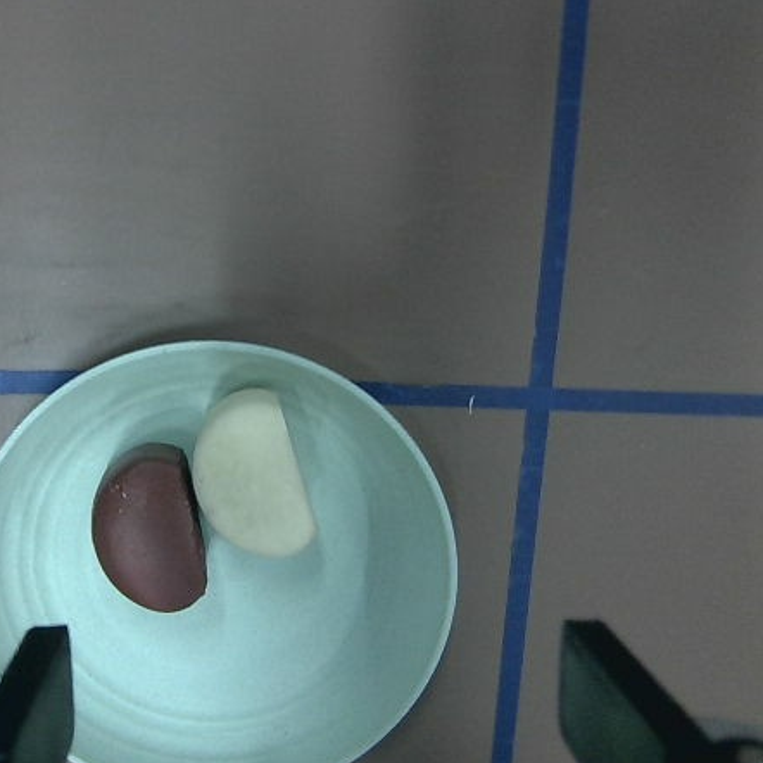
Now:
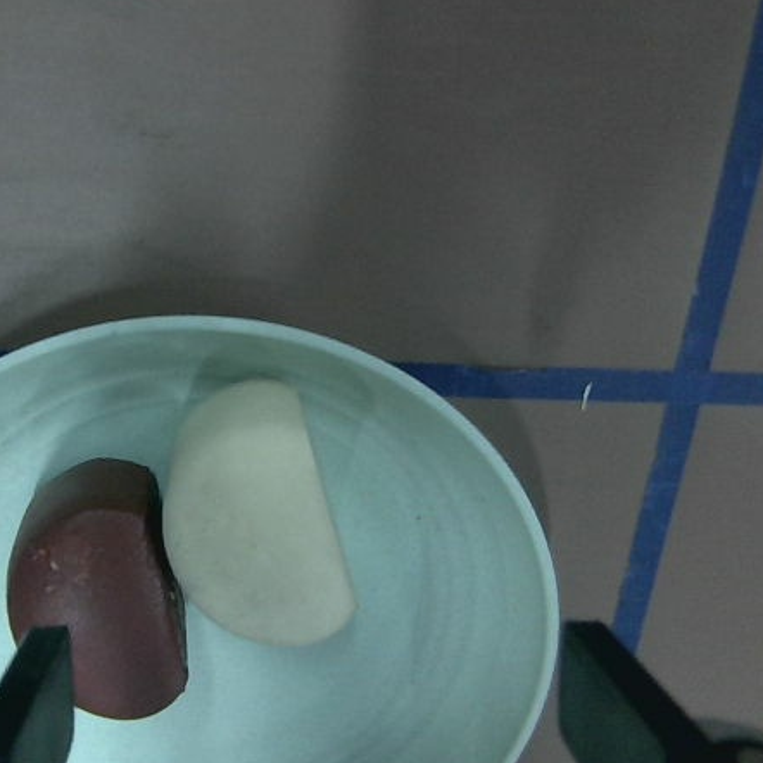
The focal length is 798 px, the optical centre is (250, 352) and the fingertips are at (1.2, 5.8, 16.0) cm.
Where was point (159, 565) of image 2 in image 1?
[189, 499]
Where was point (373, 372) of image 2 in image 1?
[327, 379]
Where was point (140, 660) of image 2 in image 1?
[175, 567]
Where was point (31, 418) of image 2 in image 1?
[108, 416]
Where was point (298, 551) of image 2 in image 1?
[277, 485]
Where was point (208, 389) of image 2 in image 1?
[221, 396]
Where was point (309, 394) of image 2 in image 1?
[286, 399]
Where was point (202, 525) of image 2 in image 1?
[217, 468]
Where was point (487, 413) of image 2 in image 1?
[405, 414]
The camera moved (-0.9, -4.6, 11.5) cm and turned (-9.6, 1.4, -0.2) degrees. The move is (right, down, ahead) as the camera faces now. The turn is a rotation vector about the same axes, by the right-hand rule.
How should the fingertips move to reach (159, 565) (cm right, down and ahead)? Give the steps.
Match in image 1: (189, 499)
Lens distortion: small
Without the rotation = (189, 499) rotated by (9.6, -1.4, 0.2) degrees = (170, 364)
Parallax in y = 364 - 565 = -201 px
Pixels from centre = 364 - 352 = 12 px
Depth = (focal length × move down - pixels from centre × move ahead) / parallax = (798 × (-4.6) - 12 × 11.5) / (-201) = (-3670.8 - 138) / (-201) = -3808.8 / (-201) = 18.9 cm
Right of the camera = (x - centre x) × depth / focal length = (159 - 250) × 18.9 / 798 = -2.2 cm
Down from the camera = (y - centre y) × depth / focal length = (565 - 352) × 18.9 / 798 = 5.0 cm
Offset = (right, down, depth) - fingertips = (-2.2, 5.0, 18.9) - (1.2, 5.8, 16.0) = (-3.4, -0.8, 2.9) cm
Between the fingers? no
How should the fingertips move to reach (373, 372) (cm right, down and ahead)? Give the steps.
Match in image 1: (327, 379)
Lens distortion: small
Without the rotation = (327, 379) rotated by (9.6, -1.4, 0.2) degrees = (308, 245)
Parallax in y = 245 - 372 = -127 px
Pixels from centre = 245 - 352 = -107 px
Depth = (focal length × move down - pixels from centre × move ahead) / parallax = (798 × (-4.6) - (-107) × 11.5) / (-127) = (-3670.8 - (-1230.5)) / (-127) = -2440.3 / (-127) = 19.2 cm
Right of the camera = (x - centre x) × depth / focal length = (373 - 250) × 19.2 / 798 = 3.0 cm
Down from the camera = (y - centre y) × depth / focal length = (372 - 352) × 19.2 / 798 = 0.5 cm
Offset = (right, down, depth) - fingertips = (3.0, 0.5, 19.2) - (1.2, 5.8, 16.0) = (1.8, -5.3, 3.2) cm
Between the fingers? no
